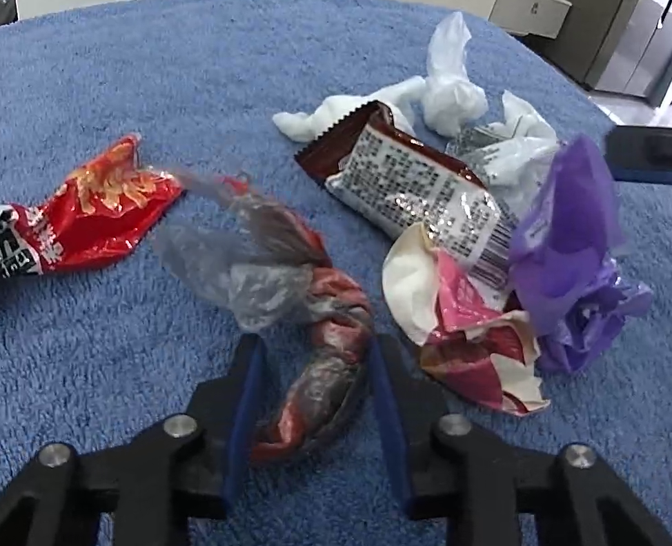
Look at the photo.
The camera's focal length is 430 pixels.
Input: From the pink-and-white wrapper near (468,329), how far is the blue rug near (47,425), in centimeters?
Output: 13.4 centimeters
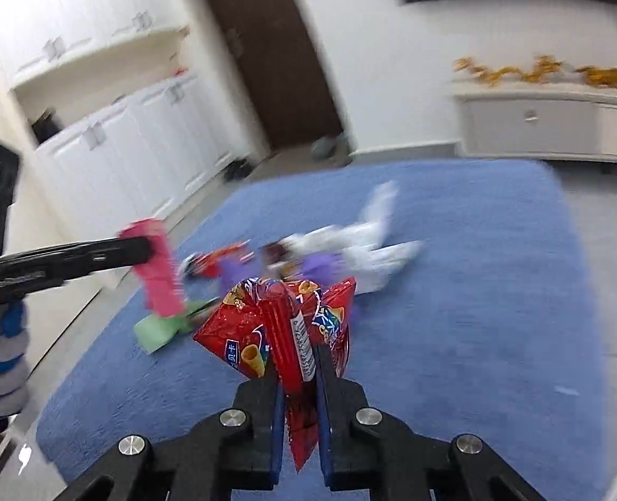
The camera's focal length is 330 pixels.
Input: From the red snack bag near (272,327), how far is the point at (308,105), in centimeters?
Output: 249.1 centimeters
